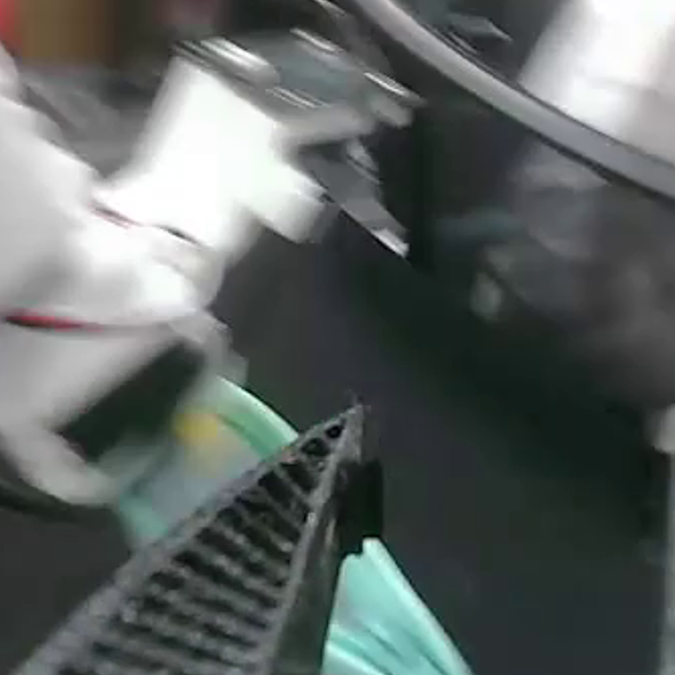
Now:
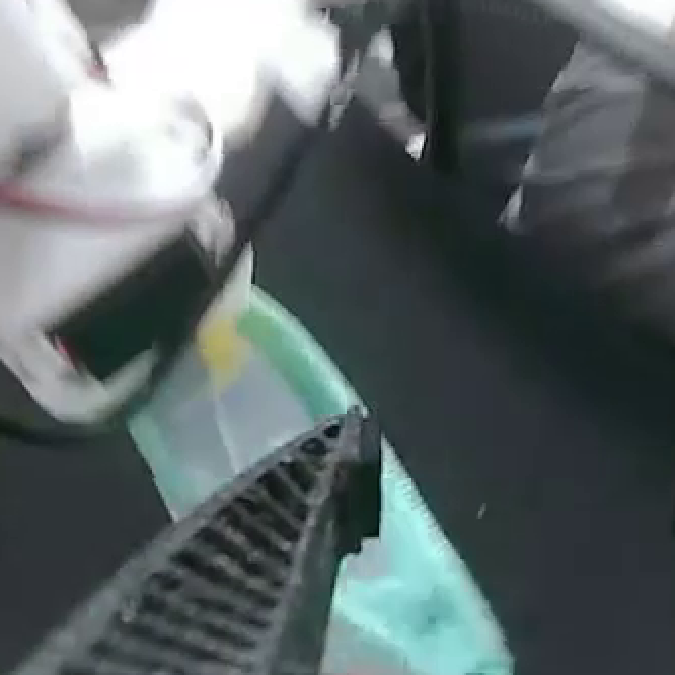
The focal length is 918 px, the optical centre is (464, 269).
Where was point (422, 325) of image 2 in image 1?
[408, 413]
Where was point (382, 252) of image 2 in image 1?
[366, 346]
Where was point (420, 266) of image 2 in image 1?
[404, 357]
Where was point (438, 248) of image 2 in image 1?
[421, 339]
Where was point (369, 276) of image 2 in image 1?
[355, 370]
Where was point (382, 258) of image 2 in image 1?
[367, 351]
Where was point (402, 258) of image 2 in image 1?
[386, 350]
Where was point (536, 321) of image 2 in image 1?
[517, 403]
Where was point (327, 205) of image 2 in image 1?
[313, 305]
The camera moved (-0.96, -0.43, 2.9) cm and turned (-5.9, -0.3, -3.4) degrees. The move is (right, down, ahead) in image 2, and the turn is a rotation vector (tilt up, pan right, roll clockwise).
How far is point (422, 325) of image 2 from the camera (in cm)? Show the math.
Match in image 1: (408, 413)
Lens distortion: small
With the camera's turn undone = (408, 413) rotated by (5.9, 0.3, 3.4) degrees = (408, 314)
Parallax in x = 408 - 422 = -14 px
Pixels from centre = 408 - 464 = -56 px
Depth = (focal length × move right - pixels from centre × move ahead) / parallax = (918 × (-0.96) - (-56) × 2.9) / (-14) = (-881.28 - (-162.4)) / (-14) = -718.88 / (-14) = 51.3 cm
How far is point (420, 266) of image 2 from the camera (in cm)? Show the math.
Match in image 1: (404, 357)
Lens distortion: small
With the camera's turn undone = (404, 357) rotated by (5.9, 0.3, 3.4) degrees = (407, 259)
Parallax in x = 407 - 420 = -13 px
Pixels from centre = 407 - 464 = -57 px
Depth = (focal length × move right - pixels from centre × move ahead) / parallax = (918 × (-0.96) - (-57) × 2.9) / (-13) = (-881.28 - (-165.3)) / (-13) = -715.98 / (-13) = 55.1 cm
